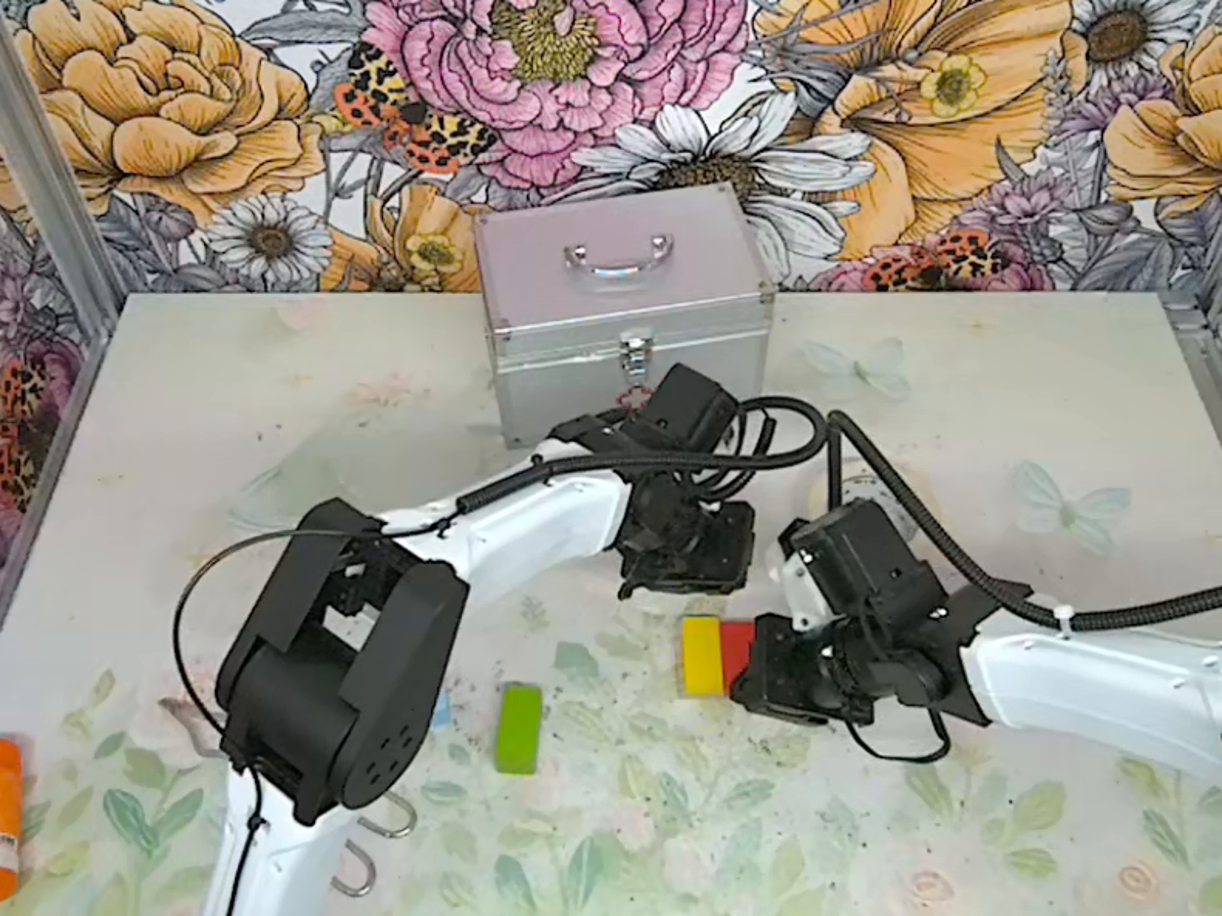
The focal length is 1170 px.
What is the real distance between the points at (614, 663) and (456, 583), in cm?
43.0
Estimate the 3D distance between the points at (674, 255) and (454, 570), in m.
0.53
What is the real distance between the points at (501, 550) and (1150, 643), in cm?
32.9
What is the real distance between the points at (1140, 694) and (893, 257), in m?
0.75
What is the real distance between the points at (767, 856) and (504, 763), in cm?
20.8
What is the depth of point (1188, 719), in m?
0.53
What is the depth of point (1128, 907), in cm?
85.5
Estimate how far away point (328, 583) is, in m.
0.57
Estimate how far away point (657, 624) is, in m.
1.00
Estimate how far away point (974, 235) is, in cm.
122.1
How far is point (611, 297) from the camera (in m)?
1.04
